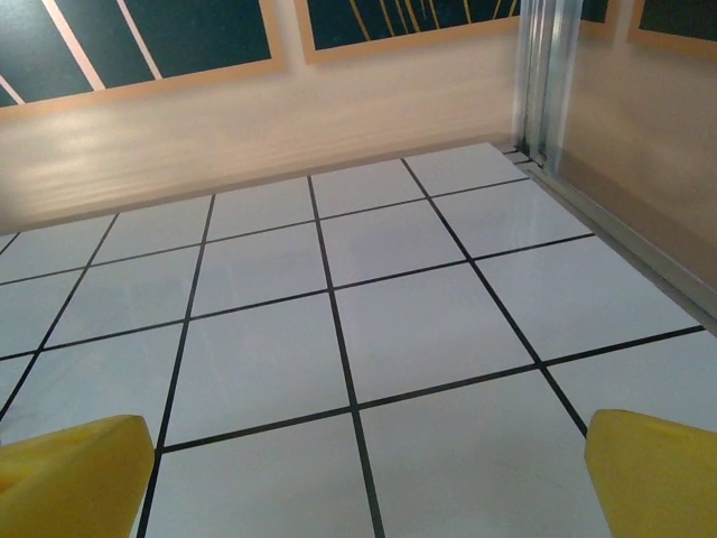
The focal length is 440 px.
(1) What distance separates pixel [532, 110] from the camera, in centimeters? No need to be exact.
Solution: 48 centimeters
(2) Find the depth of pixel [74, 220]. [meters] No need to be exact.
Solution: 0.47 meters
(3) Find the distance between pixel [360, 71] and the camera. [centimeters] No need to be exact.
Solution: 44 centimeters
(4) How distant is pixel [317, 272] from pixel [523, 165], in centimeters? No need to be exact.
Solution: 25 centimeters
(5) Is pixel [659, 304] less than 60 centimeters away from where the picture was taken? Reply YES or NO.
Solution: YES
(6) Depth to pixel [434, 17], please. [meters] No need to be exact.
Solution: 0.43 meters
